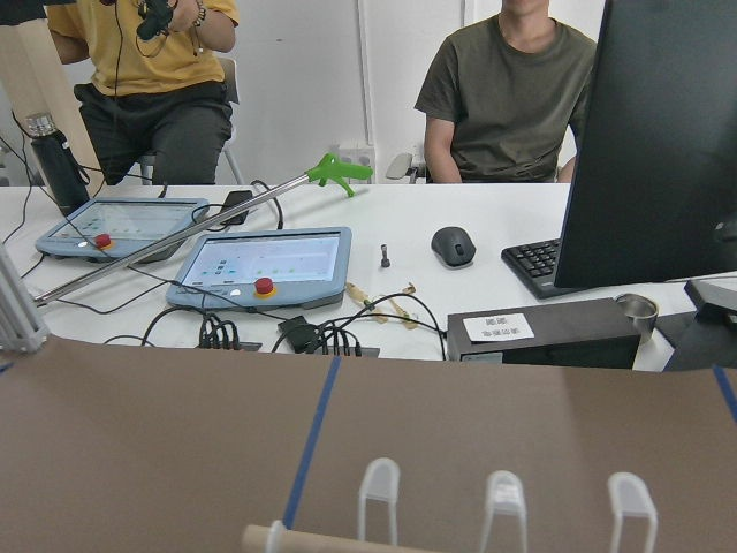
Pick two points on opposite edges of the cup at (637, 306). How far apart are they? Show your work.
Physical size ≈ 5.8 cm
Edges: (630, 293), (652, 331)
Size in the image = sqrt((652 - 630)^2 + (331 - 293)^2) = 44 px
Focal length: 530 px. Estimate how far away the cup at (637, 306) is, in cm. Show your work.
Distance = focal length * physical size / size in the image = 530 * 5.8 / 44 = 69.9 cm
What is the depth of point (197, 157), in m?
1.48
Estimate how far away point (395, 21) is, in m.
2.17
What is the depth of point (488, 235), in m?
1.01
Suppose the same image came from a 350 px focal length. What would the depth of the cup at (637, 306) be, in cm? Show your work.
Distance = focal length * physical size / size in the image = 350 * 5.8 / 44 = 46.1 cm
